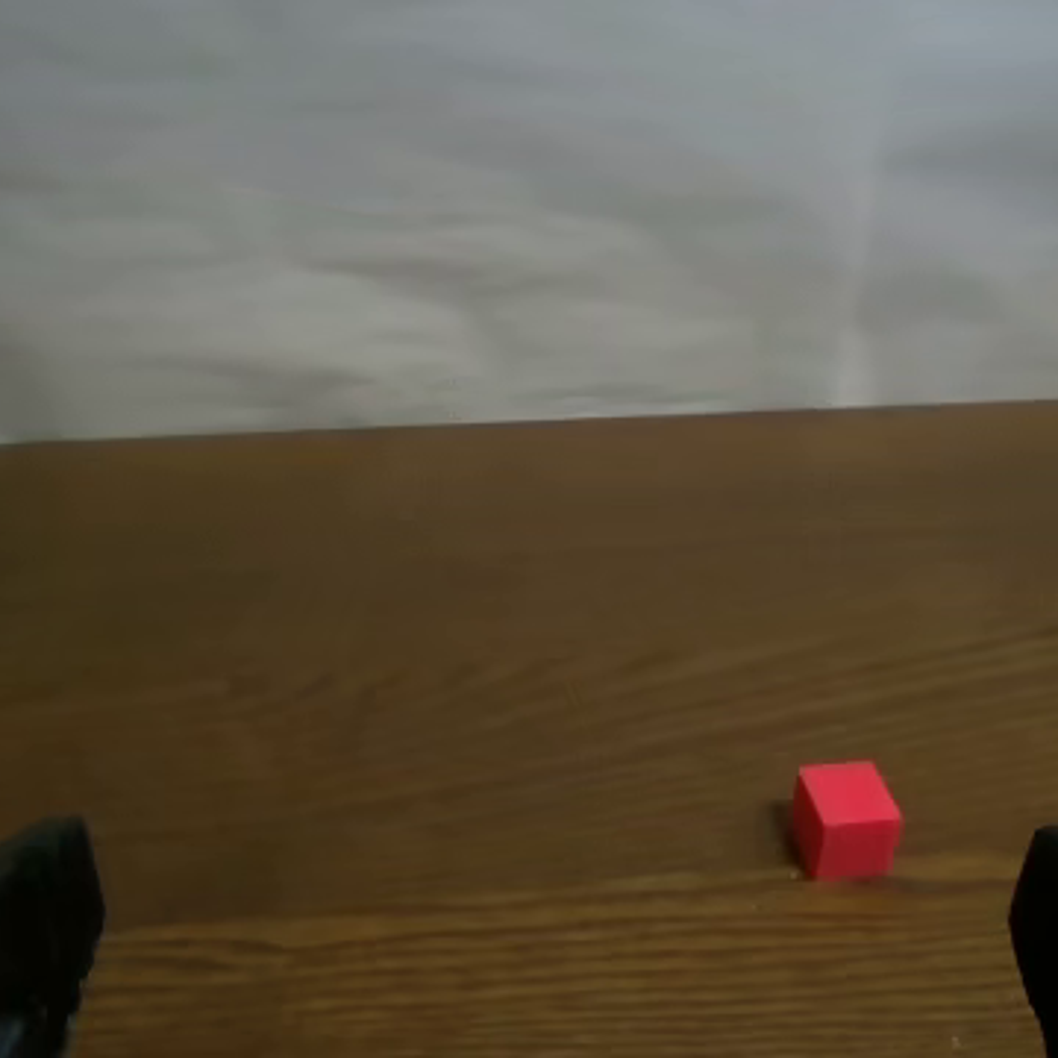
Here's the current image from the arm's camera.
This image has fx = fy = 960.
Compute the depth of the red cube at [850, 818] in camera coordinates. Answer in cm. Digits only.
30
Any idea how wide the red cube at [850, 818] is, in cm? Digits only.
3
